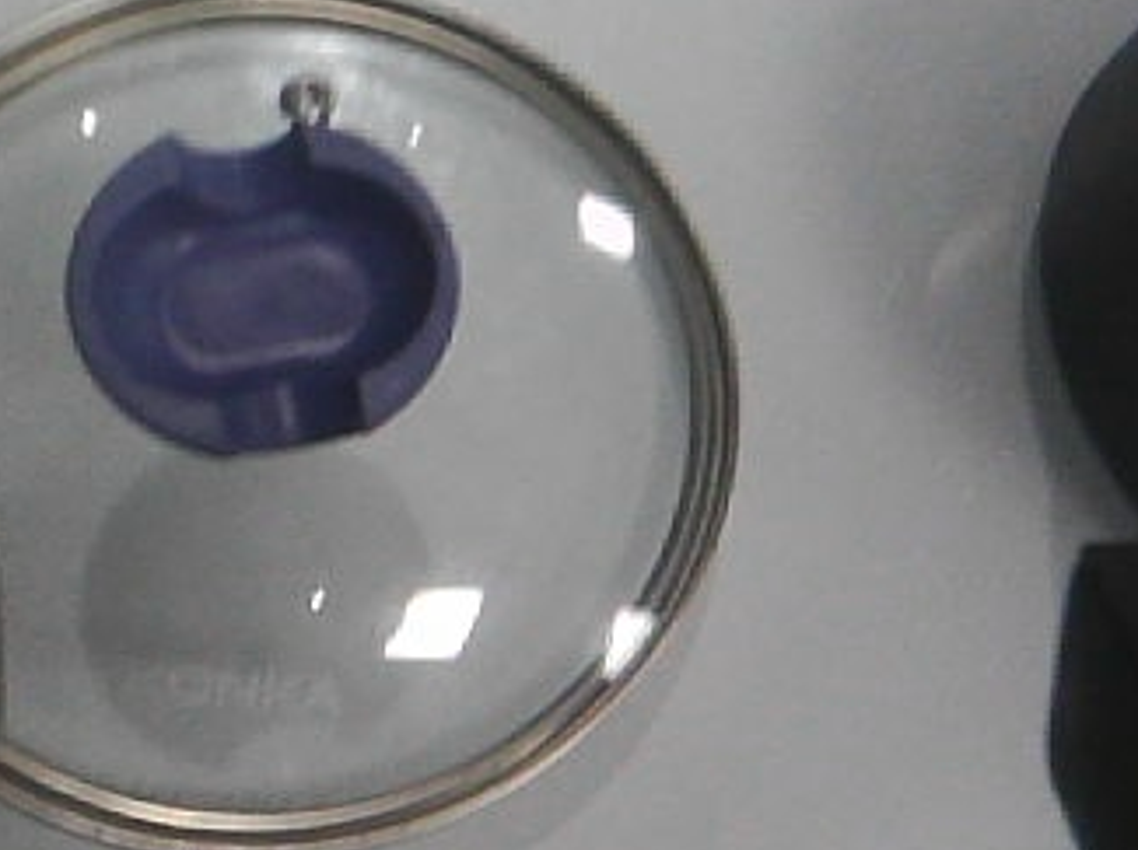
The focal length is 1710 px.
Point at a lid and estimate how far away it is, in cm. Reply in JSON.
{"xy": [302, 323], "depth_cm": 27.6}
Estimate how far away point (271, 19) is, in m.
0.349
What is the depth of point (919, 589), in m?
0.322
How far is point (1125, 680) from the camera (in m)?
0.098
